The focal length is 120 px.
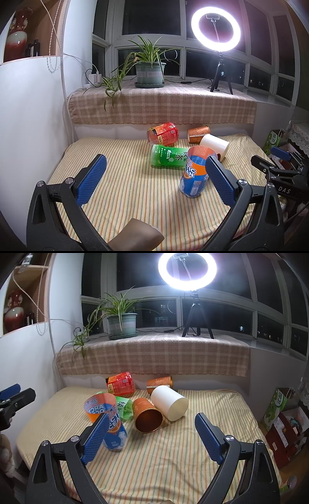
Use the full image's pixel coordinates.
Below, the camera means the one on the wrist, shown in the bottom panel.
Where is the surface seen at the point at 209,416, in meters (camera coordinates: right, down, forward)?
(0.162, 0.100, 0.300)

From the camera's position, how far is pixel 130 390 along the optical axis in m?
0.407

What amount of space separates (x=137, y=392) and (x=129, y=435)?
0.198 m

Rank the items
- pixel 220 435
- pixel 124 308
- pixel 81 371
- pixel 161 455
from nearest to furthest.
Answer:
1. pixel 220 435
2. pixel 161 455
3. pixel 124 308
4. pixel 81 371

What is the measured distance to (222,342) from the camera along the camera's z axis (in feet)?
1.155

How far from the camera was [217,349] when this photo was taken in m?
0.363

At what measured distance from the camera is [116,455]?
0.221 m

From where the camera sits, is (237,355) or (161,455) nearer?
(161,455)

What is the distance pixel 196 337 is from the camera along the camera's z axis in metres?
0.430

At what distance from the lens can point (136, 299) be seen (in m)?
0.911

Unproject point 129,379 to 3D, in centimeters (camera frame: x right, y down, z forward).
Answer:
(-7.7, -0.7, 39.9)

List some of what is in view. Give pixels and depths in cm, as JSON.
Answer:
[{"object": "white cup", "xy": [169, 405], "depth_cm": 28.2}]

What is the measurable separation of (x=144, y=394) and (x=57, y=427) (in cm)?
34.1

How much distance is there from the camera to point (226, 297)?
30.06 inches

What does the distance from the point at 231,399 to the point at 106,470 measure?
42.2cm

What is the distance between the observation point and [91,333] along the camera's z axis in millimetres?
942

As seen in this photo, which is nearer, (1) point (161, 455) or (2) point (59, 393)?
(1) point (161, 455)

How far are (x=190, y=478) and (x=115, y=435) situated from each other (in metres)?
0.174
